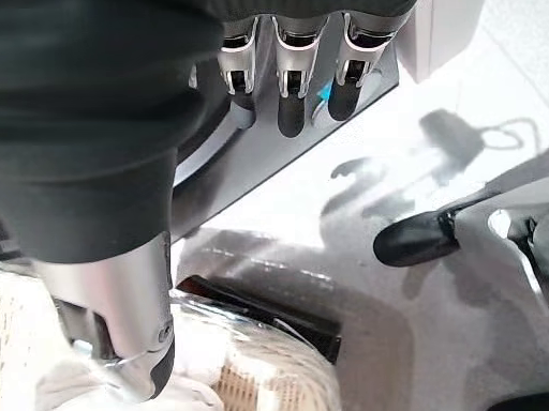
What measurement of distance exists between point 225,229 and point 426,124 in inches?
15.46

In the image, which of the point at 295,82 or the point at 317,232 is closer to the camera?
the point at 295,82

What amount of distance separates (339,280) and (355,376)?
0.151m

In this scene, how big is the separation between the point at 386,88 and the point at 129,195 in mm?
577

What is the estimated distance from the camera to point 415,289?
54.4cm

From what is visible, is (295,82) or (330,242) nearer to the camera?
(295,82)

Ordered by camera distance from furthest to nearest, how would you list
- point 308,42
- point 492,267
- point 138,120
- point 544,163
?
point 544,163
point 492,267
point 308,42
point 138,120

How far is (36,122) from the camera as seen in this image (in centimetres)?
5.0

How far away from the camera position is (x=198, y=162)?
437mm

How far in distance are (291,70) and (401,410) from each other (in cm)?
55.1

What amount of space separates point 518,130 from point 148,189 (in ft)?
1.981

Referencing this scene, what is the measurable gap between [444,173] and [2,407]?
62.4cm

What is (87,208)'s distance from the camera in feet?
0.205

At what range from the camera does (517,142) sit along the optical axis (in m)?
0.527

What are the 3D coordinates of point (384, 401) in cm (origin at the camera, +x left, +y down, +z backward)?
(-16.8, 30.4, -53.6)

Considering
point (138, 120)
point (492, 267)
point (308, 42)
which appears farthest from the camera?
point (492, 267)

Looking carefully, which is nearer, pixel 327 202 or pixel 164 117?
pixel 164 117

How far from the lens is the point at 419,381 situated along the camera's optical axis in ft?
1.722

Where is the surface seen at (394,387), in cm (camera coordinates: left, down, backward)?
(-18.2, 28.1, -53.4)

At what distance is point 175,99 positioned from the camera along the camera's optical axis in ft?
0.201

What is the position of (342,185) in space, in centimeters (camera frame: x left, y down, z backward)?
(-11.7, -3.4, -60.1)

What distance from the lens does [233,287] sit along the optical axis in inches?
25.46

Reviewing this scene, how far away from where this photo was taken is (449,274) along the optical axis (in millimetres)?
532
